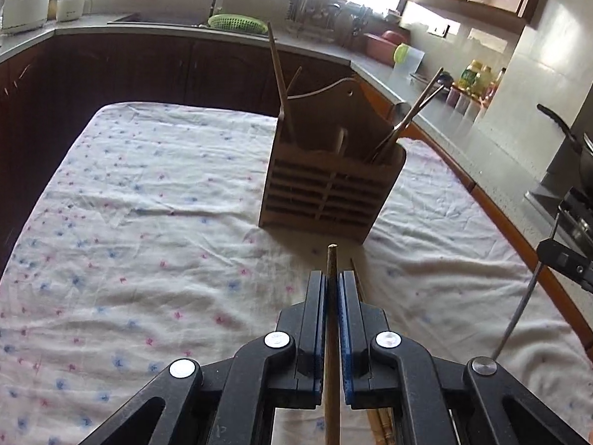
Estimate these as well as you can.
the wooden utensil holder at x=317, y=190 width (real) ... 14 cm
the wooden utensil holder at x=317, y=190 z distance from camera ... 35 cm
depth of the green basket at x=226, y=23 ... 115 cm
